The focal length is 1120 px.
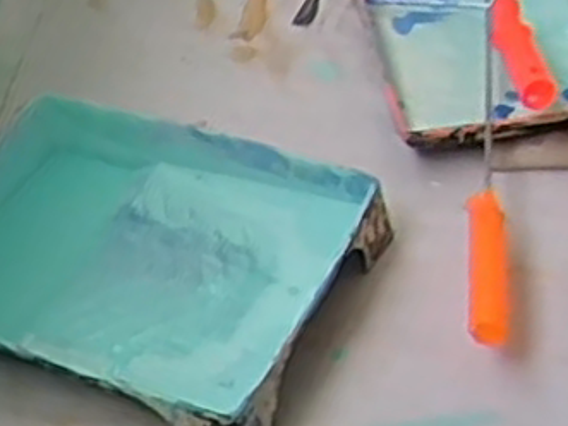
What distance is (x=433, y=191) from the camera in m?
0.952

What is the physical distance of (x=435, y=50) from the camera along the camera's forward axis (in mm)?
1053

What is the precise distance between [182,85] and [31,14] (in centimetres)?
23.3

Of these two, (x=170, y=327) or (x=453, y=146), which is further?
(x=453, y=146)

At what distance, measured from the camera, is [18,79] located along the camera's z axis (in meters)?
1.125

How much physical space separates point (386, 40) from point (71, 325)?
0.414m

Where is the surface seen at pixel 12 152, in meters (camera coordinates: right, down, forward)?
(-0.237, -0.053, 0.964)

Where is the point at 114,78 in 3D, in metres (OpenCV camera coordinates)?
(-0.170, -0.135, 1.112)

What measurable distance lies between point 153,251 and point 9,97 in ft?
0.984

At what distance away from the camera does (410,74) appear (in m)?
1.026

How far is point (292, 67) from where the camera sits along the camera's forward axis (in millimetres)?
1094

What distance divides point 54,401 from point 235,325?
150 millimetres

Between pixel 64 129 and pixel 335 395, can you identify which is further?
pixel 64 129

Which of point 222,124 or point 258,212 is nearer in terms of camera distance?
point 258,212

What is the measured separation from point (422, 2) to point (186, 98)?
0.807 feet

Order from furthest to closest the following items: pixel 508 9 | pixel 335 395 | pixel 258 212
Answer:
pixel 508 9
pixel 258 212
pixel 335 395

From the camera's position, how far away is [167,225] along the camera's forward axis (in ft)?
2.977

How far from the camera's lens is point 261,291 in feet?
2.807

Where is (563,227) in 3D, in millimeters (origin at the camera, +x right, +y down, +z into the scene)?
(225, 12, 920)

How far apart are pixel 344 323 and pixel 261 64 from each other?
1.120 ft

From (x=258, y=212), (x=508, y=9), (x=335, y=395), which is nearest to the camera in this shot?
(x=335, y=395)

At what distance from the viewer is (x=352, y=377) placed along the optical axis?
816mm

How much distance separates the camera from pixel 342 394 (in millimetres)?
807
